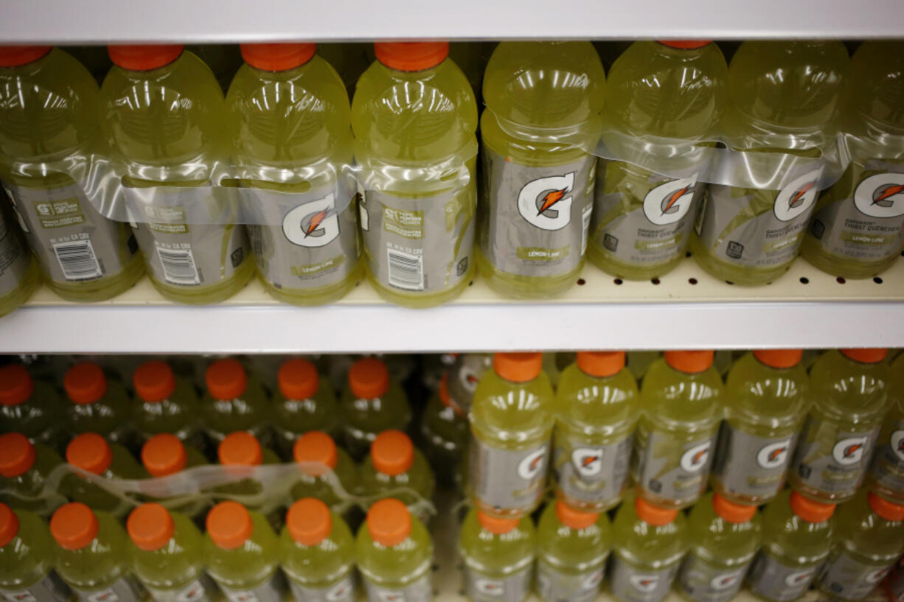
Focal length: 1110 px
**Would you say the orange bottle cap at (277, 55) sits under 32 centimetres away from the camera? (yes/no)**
no

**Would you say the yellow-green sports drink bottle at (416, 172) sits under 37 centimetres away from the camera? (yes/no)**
no

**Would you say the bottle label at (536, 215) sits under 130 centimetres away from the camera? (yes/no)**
yes

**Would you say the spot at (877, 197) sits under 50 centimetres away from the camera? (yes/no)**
no

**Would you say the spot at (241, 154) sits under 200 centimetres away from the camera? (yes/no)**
yes

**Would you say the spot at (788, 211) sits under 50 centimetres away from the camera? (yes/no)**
no

